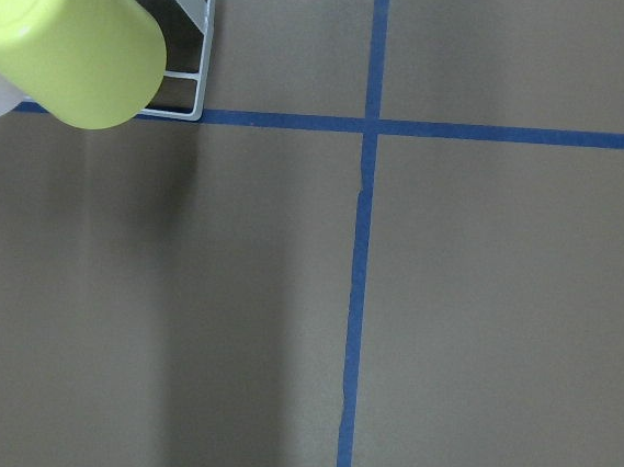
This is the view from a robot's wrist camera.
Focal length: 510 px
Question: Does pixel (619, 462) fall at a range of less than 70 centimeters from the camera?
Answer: yep

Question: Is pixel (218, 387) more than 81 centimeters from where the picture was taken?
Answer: nope

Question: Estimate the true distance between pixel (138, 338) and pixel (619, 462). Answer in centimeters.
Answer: 33.3 centimeters

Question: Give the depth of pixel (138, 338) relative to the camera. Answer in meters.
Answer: 0.355 meters

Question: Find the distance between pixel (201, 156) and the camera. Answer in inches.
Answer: 13.7 inches

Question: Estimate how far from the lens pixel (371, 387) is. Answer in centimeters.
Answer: 34.6 centimeters

